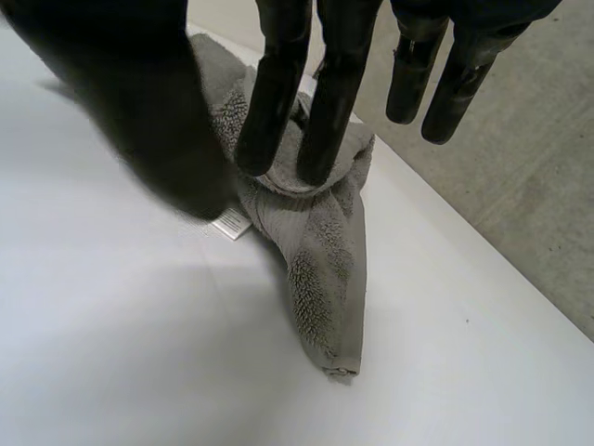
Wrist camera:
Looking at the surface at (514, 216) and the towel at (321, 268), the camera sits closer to the towel at (321, 268).
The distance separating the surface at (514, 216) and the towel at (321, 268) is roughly 502 millimeters.
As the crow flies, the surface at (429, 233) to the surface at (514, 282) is 155 millimeters.
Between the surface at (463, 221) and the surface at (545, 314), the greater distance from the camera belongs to the surface at (463, 221).
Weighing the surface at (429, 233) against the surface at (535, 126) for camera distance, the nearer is the surface at (429, 233).
